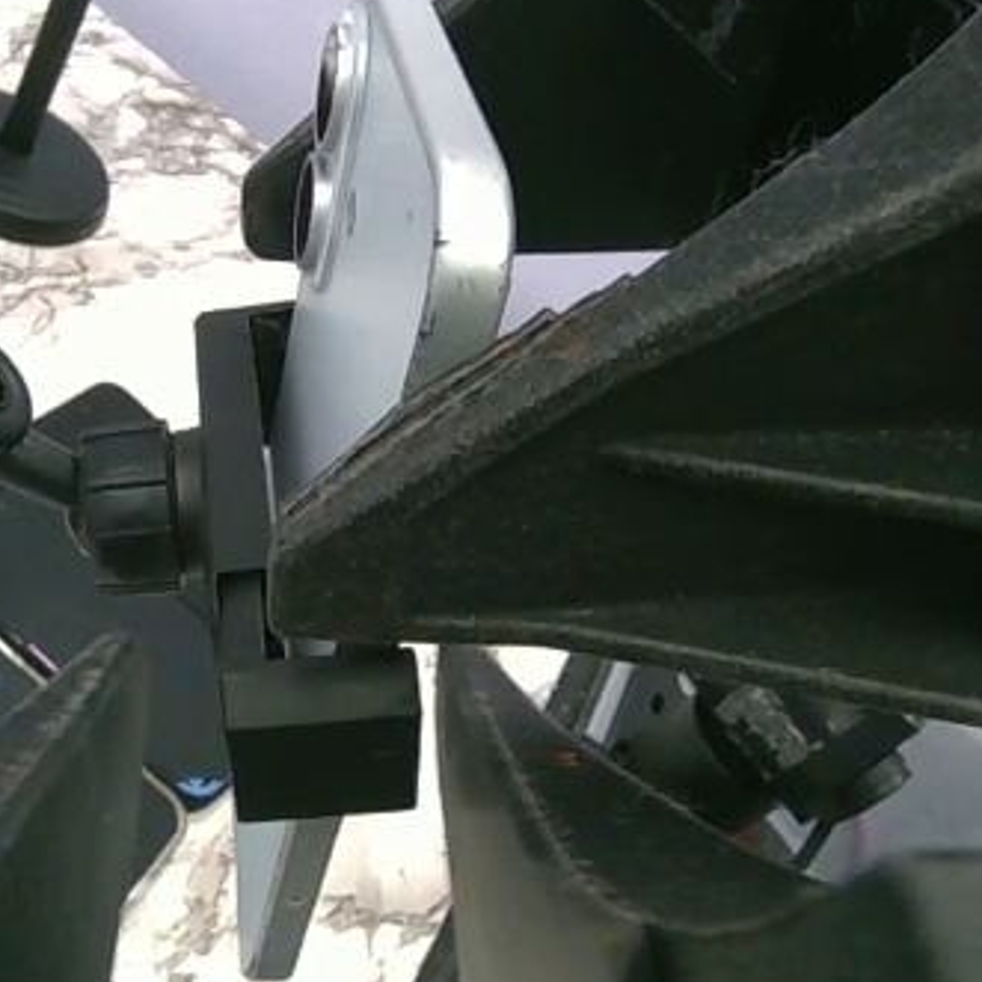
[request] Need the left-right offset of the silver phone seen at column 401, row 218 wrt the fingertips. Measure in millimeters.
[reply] 13 mm right
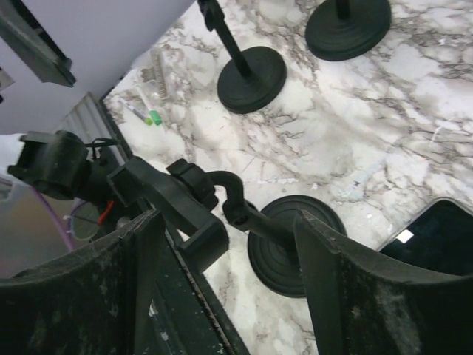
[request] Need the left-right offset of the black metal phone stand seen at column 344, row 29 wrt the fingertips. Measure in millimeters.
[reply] 146 mm right
